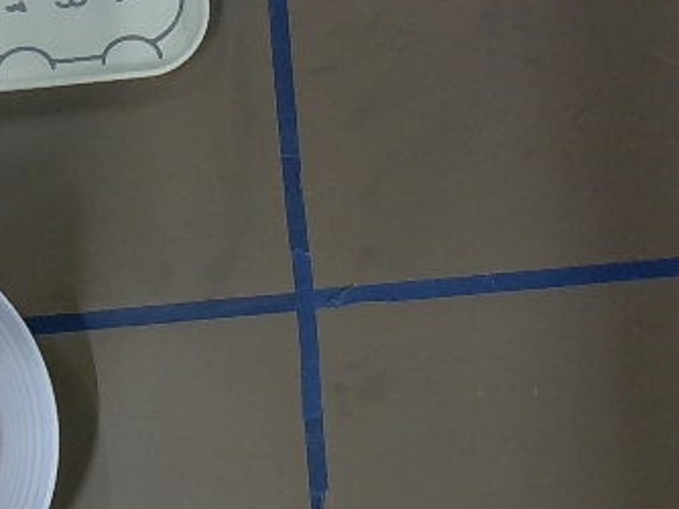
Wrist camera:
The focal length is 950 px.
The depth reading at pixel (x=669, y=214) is 52.4 centimeters.
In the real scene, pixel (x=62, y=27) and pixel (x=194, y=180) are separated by 10.4 centimeters, point to point.
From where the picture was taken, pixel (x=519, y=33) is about 51.5 centimeters away.
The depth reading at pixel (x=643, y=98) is 52.3 centimeters.
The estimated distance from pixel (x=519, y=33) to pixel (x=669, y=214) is 12.4 centimeters.
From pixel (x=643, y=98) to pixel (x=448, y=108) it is 10.3 centimeters.
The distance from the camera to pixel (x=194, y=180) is 49.4 centimeters.
